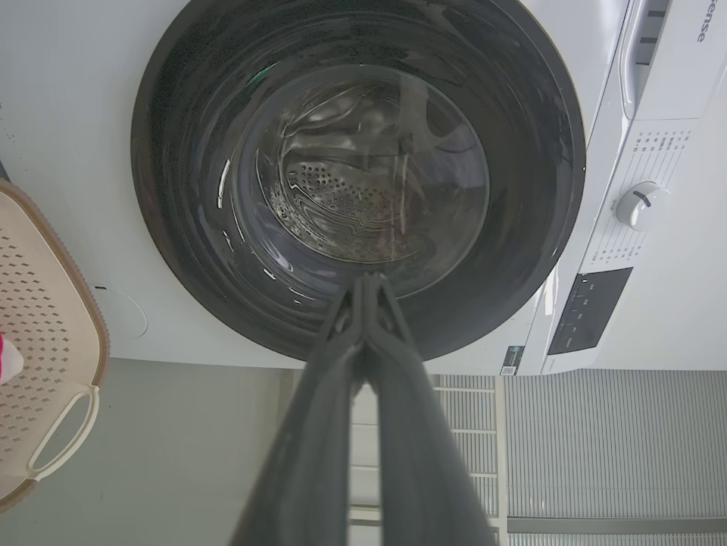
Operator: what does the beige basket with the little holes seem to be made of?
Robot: it looks like it's made of plastic.
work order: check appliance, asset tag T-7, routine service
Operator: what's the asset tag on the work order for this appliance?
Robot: T-7
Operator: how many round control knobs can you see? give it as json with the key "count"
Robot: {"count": 1}
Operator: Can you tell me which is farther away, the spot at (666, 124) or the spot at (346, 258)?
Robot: the spot at (346, 258)
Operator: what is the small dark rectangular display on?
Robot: the washing machine's control panel
